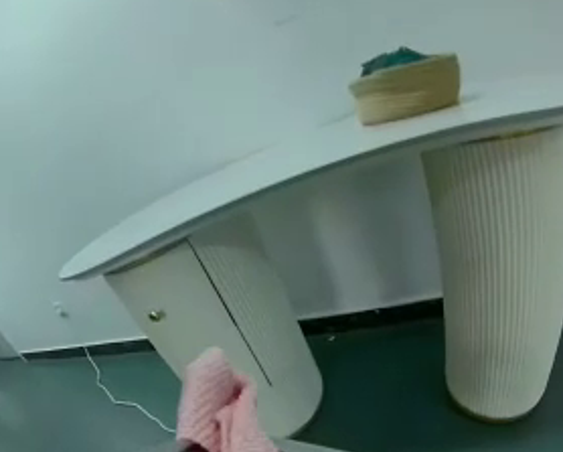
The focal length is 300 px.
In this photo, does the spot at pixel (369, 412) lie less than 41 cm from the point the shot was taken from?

no

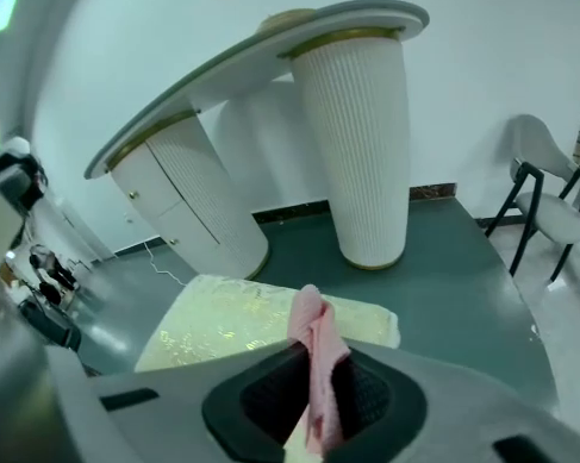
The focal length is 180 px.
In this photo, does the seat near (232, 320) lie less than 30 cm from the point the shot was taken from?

yes

